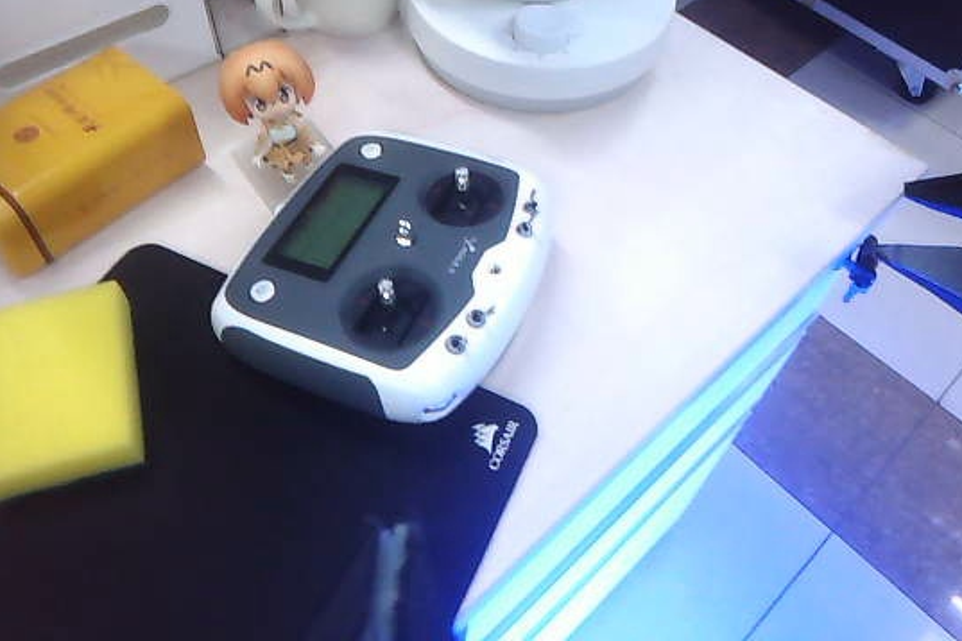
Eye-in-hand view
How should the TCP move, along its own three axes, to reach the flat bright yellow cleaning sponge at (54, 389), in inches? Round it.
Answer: 8 inches to the left, 8 inches down, 10 inches forward.
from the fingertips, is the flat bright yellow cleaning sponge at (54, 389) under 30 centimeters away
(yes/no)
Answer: No.
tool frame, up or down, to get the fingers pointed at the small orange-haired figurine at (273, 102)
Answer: Down.
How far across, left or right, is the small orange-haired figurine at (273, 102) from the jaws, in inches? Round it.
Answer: 4 inches to the left.
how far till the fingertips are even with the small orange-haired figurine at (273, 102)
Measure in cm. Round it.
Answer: 39 centimeters.
